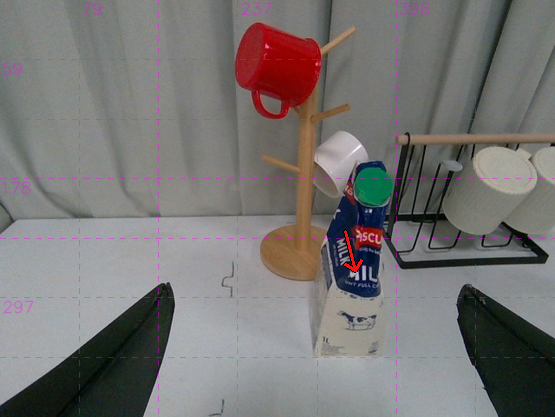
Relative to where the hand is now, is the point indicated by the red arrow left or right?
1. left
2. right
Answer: 2.
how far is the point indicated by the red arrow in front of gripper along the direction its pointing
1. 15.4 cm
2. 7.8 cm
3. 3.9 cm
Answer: 1.
